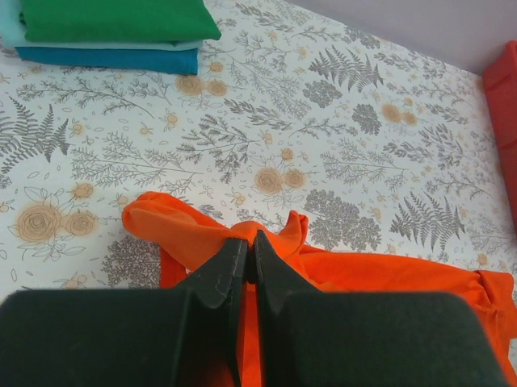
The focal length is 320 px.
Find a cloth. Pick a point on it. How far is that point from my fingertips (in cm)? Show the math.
Where the fingertips would meet: pixel (249, 234), depth ≈ 14.9 cm
Cloth: pixel (52, 20), depth ≈ 34.8 cm
Forward = object depth - fingertip depth = 34.8 - 14.9 = 19.9 cm
Right of the fingertips ≈ -22.0 cm
Down from the fingertips ≈ -21.4 cm
Total distance = √(forward² + right² + down²) = √(19.9² + (-22.0)² + (-21.4)²) = 36.6 cm
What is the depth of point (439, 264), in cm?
47.7
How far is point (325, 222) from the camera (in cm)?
45.0
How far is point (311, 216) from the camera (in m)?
0.446
